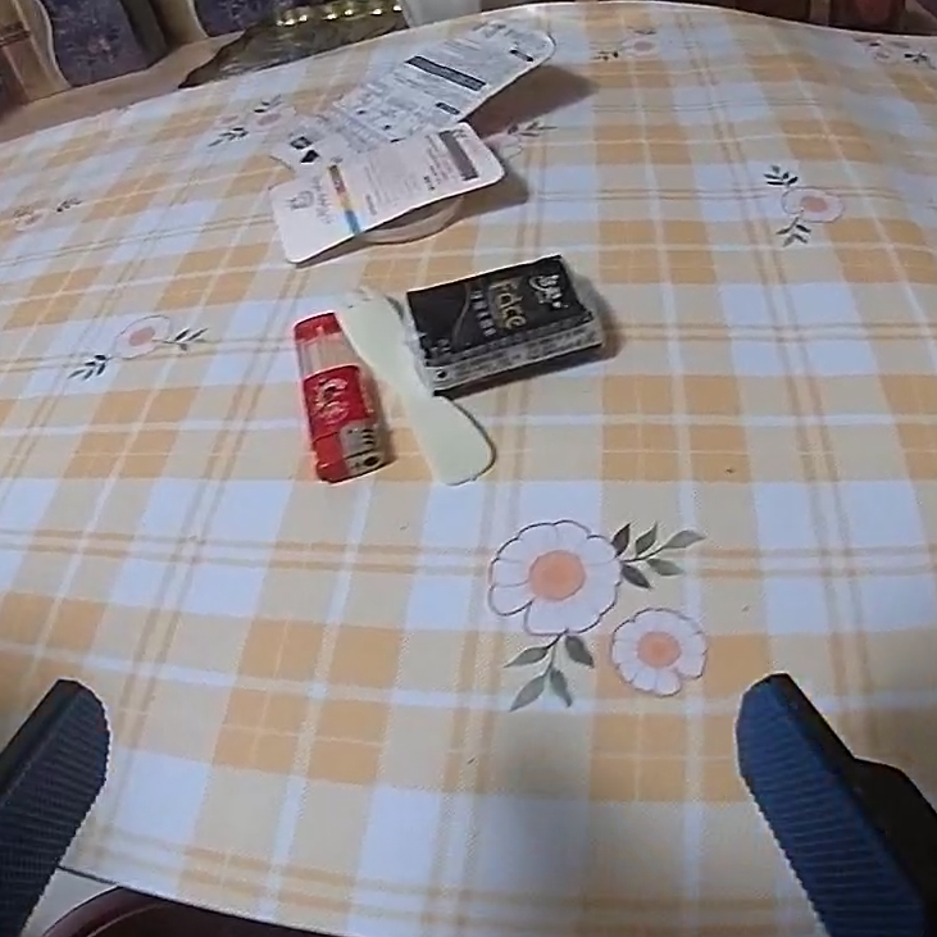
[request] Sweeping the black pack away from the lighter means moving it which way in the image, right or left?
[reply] right
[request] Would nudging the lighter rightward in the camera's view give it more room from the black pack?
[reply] no
